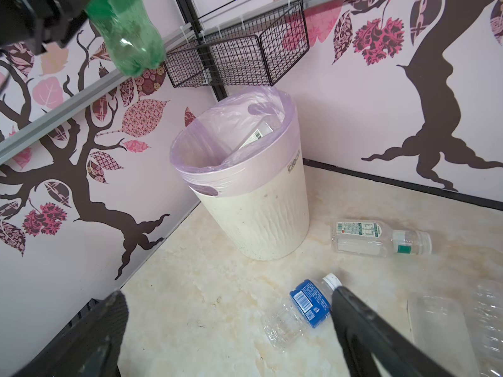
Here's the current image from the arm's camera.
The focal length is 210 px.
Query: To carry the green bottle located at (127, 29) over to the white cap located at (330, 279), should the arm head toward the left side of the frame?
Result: no
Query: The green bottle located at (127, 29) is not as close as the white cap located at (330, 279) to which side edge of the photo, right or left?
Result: right
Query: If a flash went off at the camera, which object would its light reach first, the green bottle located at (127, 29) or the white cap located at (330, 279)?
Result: the green bottle
